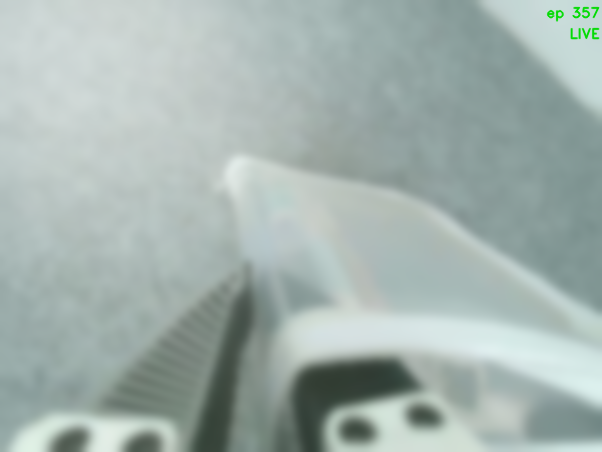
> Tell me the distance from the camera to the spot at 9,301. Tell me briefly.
Looks like 22.2 cm.
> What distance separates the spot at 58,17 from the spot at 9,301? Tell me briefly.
About 16.0 cm.
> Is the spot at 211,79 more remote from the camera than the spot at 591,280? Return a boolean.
False
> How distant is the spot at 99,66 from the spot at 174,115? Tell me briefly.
Roughly 4.8 cm in a straight line.
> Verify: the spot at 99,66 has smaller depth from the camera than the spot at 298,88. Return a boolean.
True
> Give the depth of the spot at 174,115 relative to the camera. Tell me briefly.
Somewhere near 26.0 cm.
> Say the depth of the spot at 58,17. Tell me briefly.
24.6 cm from the camera.
